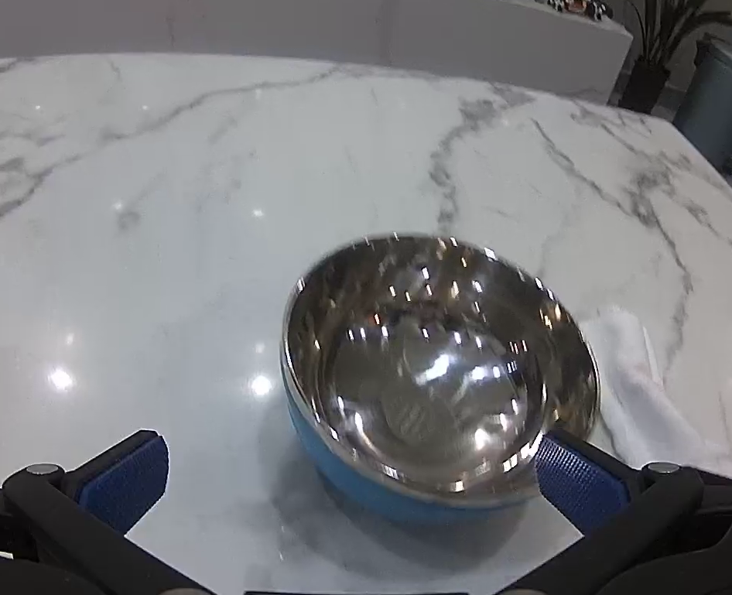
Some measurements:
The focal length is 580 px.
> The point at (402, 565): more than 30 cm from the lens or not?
No
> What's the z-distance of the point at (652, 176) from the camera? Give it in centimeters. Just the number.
55.9
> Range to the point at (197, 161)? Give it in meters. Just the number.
0.405
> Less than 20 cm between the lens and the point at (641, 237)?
No
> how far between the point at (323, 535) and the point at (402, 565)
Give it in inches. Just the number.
1.4
